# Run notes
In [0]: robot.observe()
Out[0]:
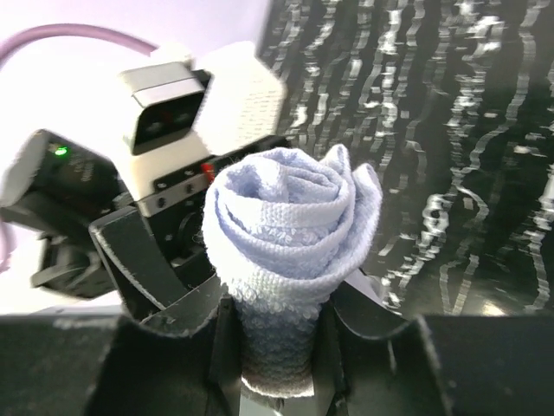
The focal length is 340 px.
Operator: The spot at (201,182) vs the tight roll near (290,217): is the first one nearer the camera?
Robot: no
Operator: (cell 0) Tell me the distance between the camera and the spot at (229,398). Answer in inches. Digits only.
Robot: 3
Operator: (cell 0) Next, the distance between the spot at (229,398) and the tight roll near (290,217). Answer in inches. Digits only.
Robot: 2
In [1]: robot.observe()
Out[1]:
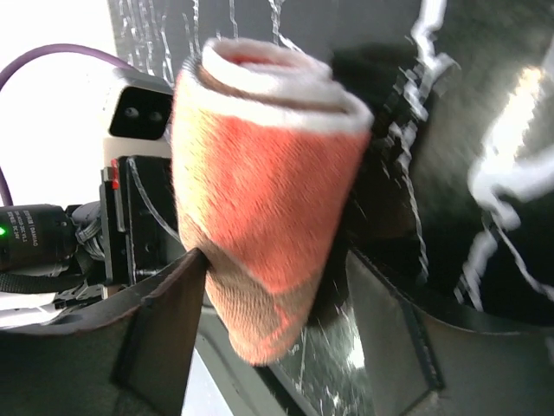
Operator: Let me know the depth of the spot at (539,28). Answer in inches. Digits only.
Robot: 3
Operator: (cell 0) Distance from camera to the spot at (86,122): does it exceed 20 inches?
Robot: yes
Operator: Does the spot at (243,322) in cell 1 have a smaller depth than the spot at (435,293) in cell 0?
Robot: yes
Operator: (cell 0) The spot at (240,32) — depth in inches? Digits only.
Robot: 31
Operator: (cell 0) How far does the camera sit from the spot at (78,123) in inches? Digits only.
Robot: 26
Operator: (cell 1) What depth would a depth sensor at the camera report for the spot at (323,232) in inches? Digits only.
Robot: 5
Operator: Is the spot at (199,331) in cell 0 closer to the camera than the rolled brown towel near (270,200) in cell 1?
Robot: yes
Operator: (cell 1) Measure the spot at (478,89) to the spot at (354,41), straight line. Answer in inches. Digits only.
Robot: 2
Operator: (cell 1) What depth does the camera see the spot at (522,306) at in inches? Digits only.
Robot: 4
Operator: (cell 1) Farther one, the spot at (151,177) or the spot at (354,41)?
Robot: spot at (151,177)
